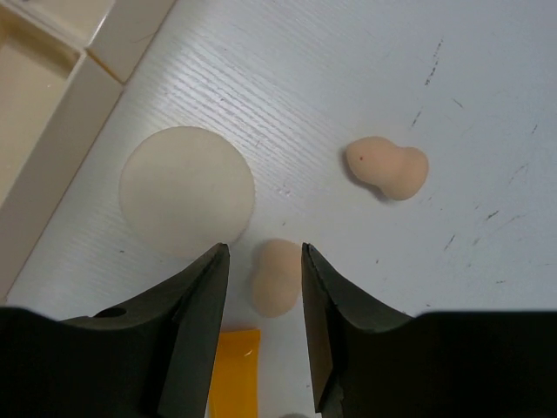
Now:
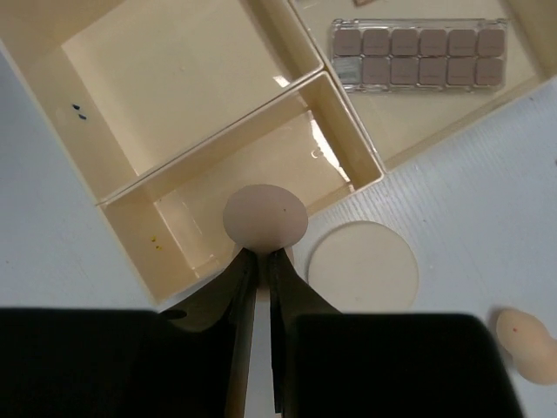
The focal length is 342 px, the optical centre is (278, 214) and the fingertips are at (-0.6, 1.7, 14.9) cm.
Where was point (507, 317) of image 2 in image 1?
[353, 150]
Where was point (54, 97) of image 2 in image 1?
out of view
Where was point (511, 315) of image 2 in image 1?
[355, 147]
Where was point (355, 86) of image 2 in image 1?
out of view
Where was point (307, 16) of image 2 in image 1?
out of view
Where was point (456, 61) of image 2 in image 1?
out of view
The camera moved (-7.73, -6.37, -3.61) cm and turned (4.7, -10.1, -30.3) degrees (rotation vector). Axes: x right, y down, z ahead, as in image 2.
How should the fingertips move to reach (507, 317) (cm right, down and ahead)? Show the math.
Same point in image 1: (353, 150)
Lens distortion: small
Without the rotation = (353, 150) rotated by (-4.7, 10.1, 30.3) degrees = (432, 239)
Shift in y = 239 - 317 = -78 px
Pixels from centre = 239 - 214 = 25 px
Depth = (focal length * move down - pixels from centre * move ahead) / shift = (342 * (-6.37) - 25 * (-3.61)) / (-78) = (-2178.54 - (-90.25)) / (-78) = -2088.29 / (-78) = 26.8 cm
Right of the camera ~ 18.2 cm
Down from the camera ~ 8.2 cm
From the fingertips = (right, down, depth) - fingertips = (18.2, 8.2, 26.8) - (-0.6, 1.7, 14.9) = (18.8, 6.5, 11.9) cm
Between the fingers? no
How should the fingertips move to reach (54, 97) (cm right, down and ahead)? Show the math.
Same point in image 1: out of view, so can't triangulate
Depth ~ 23.1 cm
Right of the camera ~ -15.4 cm
Down from the camera ~ -8.0 cm
From the fingertips = (right, down, depth) - fingertips = (-15.4, -8.0, 23.1) - (-0.6, 1.7, 14.9) = (-14.8, -9.7, 8.2) cm
Between the fingers? no
